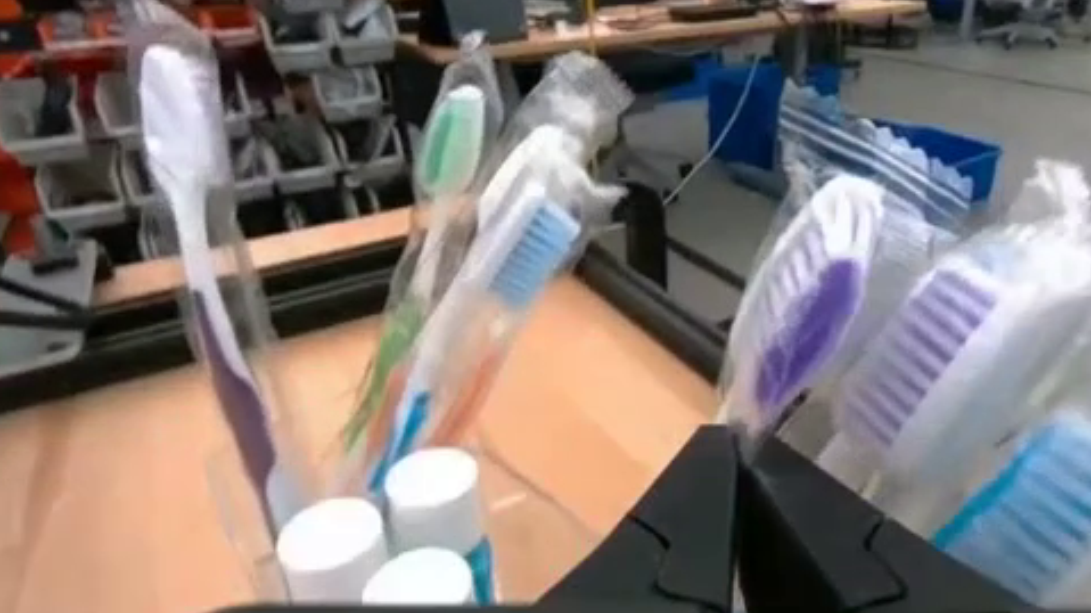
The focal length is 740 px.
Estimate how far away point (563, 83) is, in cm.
17.3
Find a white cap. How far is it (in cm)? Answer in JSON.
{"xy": [331, 552], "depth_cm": 16.0}
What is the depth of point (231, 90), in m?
1.741
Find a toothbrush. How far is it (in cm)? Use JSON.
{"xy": [1060, 529], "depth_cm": 8.4}
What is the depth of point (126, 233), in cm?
175.4
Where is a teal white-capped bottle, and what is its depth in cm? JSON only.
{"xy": [433, 481], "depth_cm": 17.9}
